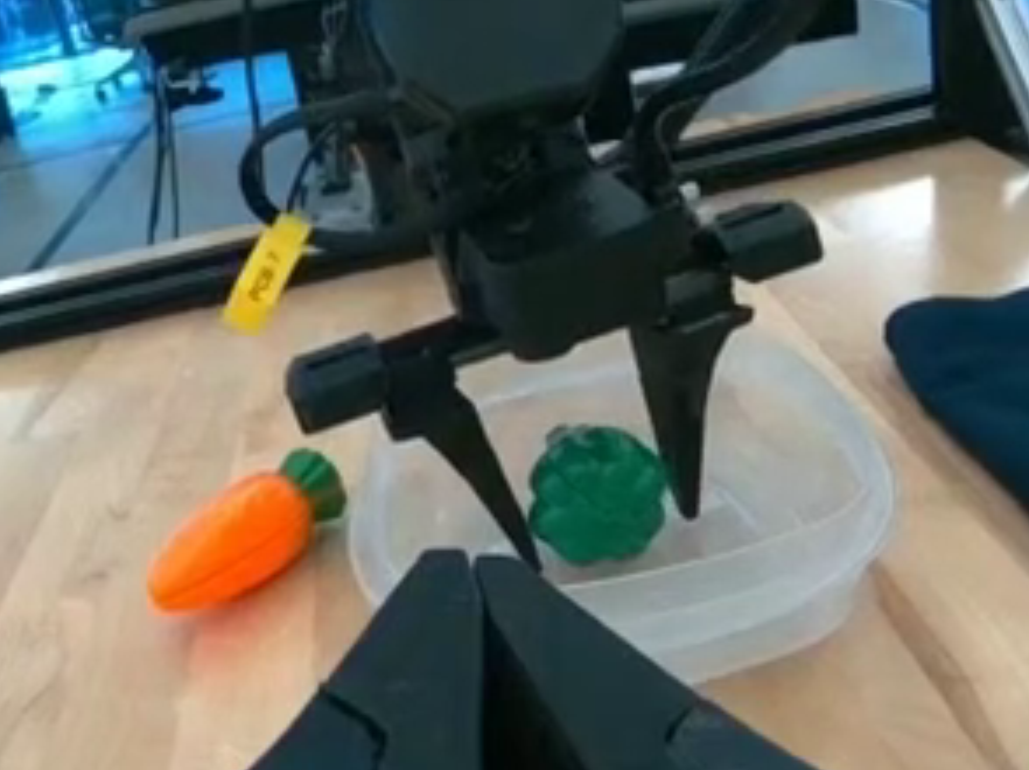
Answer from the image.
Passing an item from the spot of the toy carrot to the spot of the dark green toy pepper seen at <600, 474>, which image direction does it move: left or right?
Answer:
right
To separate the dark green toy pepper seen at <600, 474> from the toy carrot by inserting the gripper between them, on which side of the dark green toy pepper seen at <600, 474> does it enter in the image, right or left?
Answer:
left
